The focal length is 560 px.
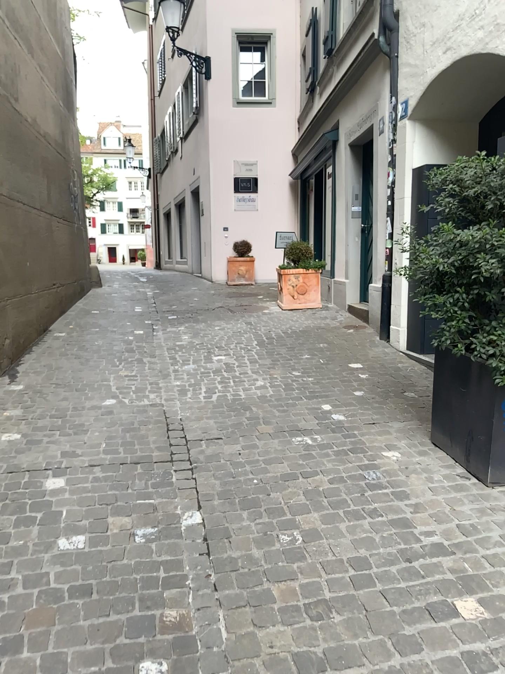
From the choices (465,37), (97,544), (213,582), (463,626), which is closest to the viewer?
(463,626)

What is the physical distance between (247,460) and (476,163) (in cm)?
193

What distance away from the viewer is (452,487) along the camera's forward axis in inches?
108

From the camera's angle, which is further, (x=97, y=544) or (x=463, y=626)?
(x=97, y=544)

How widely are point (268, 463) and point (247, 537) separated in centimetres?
70

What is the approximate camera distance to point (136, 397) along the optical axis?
13.5ft

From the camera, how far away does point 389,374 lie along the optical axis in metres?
4.62

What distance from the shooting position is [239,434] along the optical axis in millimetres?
3479

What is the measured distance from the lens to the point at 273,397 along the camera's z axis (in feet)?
13.5

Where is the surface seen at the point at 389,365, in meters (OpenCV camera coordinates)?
(1.19, 0.31, 4.86)

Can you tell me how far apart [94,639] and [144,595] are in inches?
10.0

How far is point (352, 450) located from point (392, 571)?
42.2 inches

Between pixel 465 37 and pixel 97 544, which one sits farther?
pixel 465 37

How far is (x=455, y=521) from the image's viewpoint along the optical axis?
245 cm

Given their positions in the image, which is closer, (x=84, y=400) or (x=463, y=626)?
(x=463, y=626)

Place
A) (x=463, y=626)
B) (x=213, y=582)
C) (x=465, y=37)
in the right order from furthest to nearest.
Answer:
(x=465, y=37) → (x=213, y=582) → (x=463, y=626)

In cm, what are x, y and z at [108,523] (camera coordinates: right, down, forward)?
(-63, 86, 247)

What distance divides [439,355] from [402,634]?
5.10 feet

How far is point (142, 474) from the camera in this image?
2.96 m

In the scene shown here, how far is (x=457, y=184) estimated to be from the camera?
114 inches

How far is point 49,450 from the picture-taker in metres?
3.18

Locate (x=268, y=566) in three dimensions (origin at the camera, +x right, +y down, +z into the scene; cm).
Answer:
(7, 93, 221)

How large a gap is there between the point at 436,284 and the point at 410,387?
1450mm
